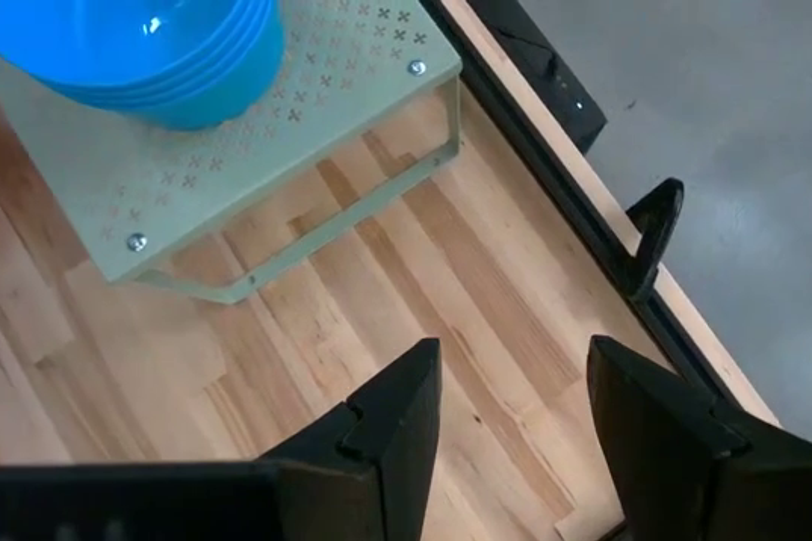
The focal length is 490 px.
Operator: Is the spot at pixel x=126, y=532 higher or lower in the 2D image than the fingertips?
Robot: lower
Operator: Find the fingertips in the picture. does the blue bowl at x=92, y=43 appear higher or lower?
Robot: higher
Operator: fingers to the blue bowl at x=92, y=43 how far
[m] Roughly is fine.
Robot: 0.26 m
